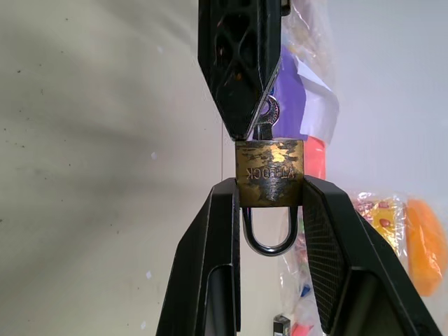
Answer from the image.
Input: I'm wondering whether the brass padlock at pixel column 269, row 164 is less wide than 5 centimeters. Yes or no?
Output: Yes
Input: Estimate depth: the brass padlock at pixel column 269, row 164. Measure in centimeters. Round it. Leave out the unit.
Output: 9
